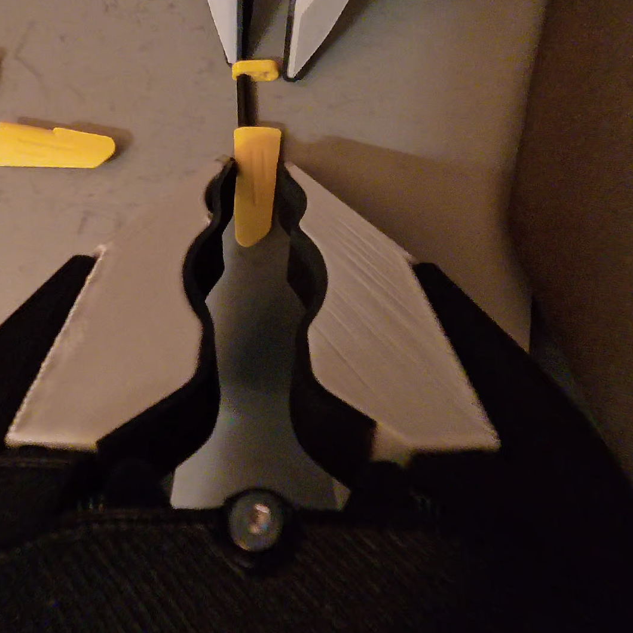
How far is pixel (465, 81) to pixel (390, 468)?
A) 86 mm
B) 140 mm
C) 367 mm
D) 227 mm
B) 140 mm

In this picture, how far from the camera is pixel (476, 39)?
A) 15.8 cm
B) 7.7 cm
A) 15.8 cm

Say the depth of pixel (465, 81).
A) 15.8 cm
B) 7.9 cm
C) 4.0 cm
A) 15.8 cm

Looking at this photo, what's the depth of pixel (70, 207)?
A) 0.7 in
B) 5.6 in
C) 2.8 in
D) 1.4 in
B) 5.6 in

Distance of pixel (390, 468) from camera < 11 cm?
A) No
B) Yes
B) Yes

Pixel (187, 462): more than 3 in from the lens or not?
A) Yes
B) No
A) Yes

